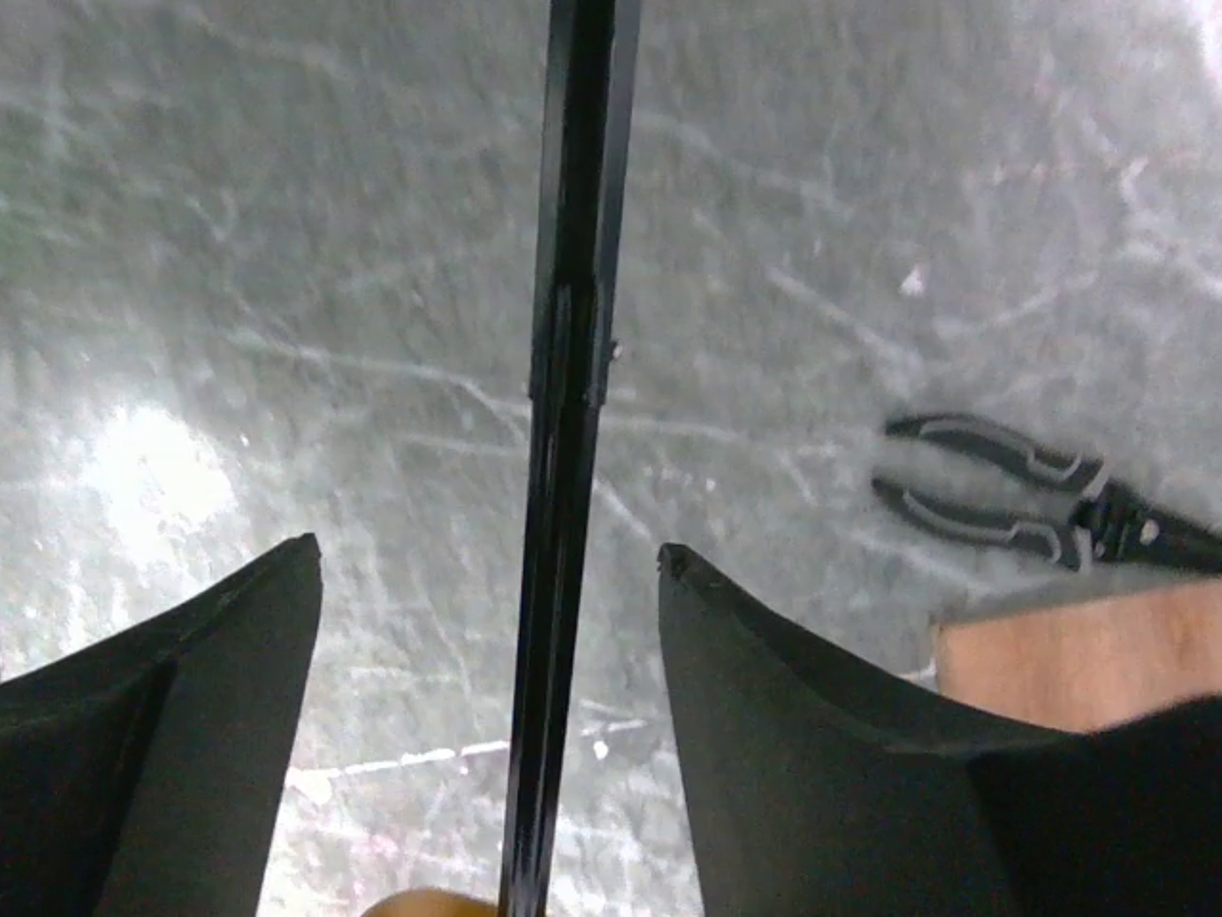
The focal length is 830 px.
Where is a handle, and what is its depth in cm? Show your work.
Position in the image: (965, 434)
Edges: (909, 418), (1104, 483)
Apparent size = sqrt((1104 - 909)^2 + (483 - 418)^2) = 206 px
Real size ≈ 9.5 cm
Distance from the camera = focal length * real size / apparent size = 830 * 9.5 / 206 = 38.3 cm
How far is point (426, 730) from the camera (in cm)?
36.5
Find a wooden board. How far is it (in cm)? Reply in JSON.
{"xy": [1072, 667], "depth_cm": 36.9}
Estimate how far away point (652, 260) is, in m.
0.382
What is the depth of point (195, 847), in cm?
9.3
